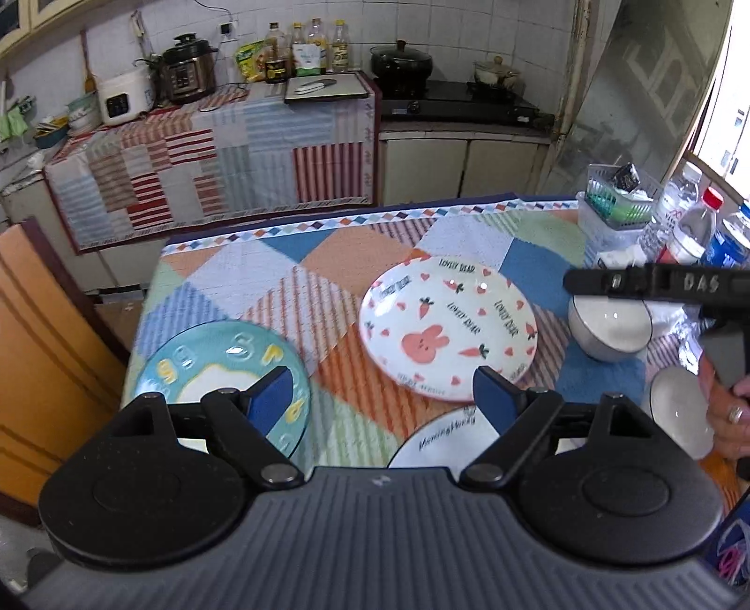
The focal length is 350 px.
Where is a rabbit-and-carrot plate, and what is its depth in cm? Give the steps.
Position in the image: (448, 329)
Edges: (361, 306), (536, 350)
Apparent span = √((536 − 361)² + (350 − 306)²) = 180 px
Physical span ≈ 20.1 cm
Depth = focal length × physical span / apparent span = 350 × 20.1 / 180 = 39.1 cm
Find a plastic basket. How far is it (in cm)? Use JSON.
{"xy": [614, 202], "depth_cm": 45.8}
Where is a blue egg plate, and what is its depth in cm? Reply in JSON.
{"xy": [211, 371], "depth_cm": 35.3}
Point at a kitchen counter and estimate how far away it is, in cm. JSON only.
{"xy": [211, 155], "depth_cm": 106.0}
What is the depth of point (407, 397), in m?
0.350
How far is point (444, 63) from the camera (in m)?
1.368
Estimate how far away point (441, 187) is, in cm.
138.3
